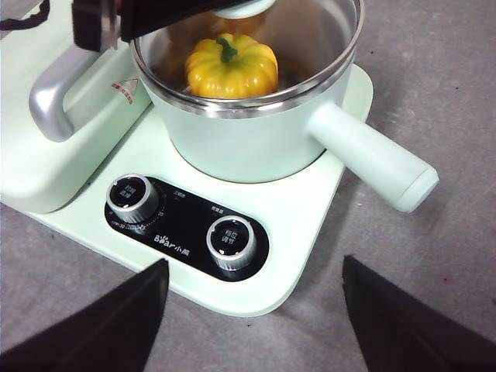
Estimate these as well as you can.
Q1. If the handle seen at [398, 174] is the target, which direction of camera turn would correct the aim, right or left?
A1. Right

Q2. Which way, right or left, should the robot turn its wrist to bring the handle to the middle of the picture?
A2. Right

